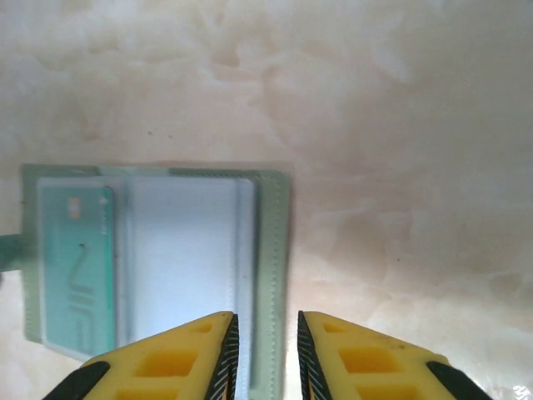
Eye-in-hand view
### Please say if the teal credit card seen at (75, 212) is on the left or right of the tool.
Should be left.

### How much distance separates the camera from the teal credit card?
I'd estimate 17.4 cm.

